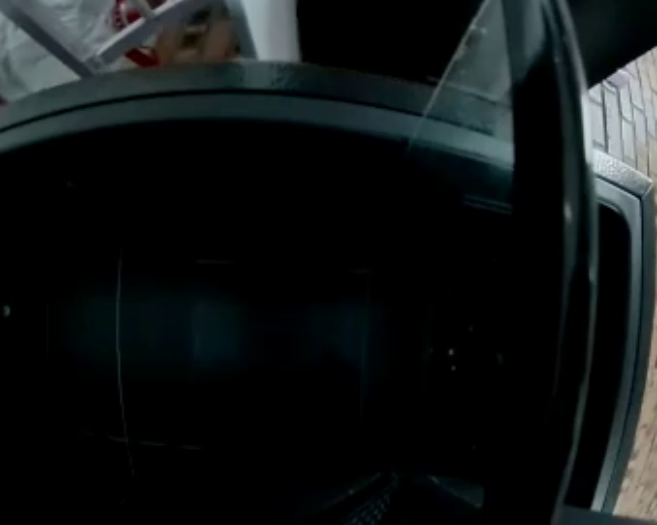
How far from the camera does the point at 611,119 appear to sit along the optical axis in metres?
0.524

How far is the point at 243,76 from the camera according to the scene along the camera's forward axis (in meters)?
0.134

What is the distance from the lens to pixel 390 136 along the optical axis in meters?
0.133

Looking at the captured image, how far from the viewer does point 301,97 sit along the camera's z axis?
0.437ft

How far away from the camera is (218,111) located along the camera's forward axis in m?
0.133

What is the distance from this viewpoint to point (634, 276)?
0.115 meters

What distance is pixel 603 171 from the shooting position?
124mm

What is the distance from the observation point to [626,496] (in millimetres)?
426

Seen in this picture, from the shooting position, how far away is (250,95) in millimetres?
133
